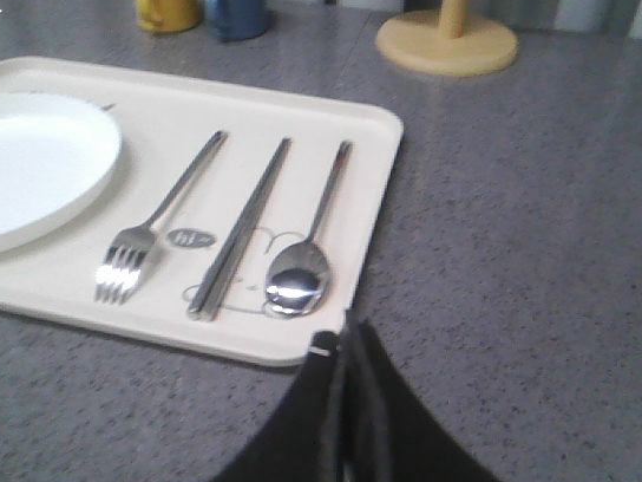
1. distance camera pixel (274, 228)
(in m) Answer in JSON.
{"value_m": 0.385}
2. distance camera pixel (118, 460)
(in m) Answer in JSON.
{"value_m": 0.267}
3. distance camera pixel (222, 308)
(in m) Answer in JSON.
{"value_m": 0.332}
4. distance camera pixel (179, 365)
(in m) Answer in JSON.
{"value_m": 0.306}
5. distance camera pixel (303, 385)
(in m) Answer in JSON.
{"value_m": 0.091}
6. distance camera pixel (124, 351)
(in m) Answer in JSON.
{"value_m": 0.312}
